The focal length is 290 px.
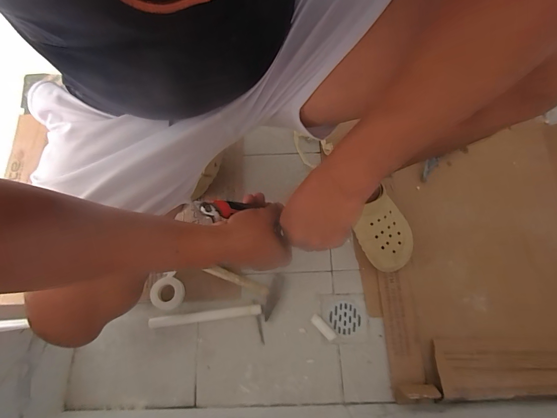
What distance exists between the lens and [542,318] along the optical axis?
2.013 feet

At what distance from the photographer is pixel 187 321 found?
62.5cm

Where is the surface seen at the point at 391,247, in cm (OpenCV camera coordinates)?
(24.0, 8.1, 61.5)

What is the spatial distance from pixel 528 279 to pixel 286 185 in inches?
22.90

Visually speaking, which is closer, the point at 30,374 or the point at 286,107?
the point at 286,107

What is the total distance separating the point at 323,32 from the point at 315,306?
0.513m

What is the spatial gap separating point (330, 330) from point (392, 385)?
15.7 centimetres

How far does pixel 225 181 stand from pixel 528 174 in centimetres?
77.5

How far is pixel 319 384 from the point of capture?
588 millimetres

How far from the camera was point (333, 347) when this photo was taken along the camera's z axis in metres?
0.611

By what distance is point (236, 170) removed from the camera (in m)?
0.740

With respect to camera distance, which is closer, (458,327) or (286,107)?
(286,107)

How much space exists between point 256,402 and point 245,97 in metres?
0.566

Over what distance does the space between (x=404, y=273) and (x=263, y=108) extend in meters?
0.487

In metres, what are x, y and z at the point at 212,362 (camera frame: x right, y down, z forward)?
(-0.137, 0.319, 0.603)

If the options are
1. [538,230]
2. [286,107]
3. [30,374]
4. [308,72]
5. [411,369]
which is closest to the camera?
[308,72]

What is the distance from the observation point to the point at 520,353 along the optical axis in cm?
58.0

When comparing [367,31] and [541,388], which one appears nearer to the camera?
[367,31]

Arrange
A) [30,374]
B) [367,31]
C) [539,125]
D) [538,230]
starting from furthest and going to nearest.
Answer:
[539,125], [538,230], [30,374], [367,31]

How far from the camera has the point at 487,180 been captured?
0.757 meters

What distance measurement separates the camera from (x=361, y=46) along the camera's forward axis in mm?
310

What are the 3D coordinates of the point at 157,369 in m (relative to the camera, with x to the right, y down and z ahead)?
(-0.249, 0.330, 0.599)

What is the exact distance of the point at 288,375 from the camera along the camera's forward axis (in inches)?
23.28
